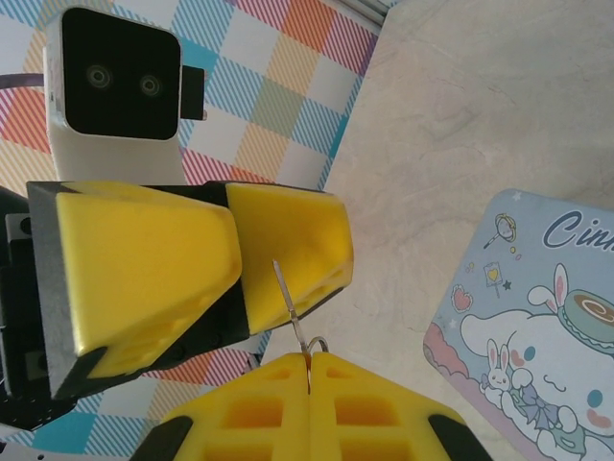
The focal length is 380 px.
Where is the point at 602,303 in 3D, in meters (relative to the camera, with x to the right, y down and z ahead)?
(0.142, 0.034, 0.176)

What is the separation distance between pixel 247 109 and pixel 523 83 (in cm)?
47.5

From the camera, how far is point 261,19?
0.683 m

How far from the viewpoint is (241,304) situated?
0.141 meters

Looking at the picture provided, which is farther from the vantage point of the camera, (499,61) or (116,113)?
(499,61)

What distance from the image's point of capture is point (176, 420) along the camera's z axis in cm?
6.3

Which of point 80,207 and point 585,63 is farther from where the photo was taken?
point 585,63

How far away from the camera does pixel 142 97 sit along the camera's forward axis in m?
0.145

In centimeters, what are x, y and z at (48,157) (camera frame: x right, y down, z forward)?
(-40.3, -11.9, 59.2)

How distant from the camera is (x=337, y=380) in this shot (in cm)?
7.6

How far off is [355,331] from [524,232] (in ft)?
0.951

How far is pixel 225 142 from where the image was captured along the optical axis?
2.290 feet

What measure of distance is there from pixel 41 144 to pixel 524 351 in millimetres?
686

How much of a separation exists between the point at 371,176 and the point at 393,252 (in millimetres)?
149

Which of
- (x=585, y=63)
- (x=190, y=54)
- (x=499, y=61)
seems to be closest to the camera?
(x=585, y=63)

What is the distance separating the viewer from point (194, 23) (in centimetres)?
64.5

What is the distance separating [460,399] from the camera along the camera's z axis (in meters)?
0.314
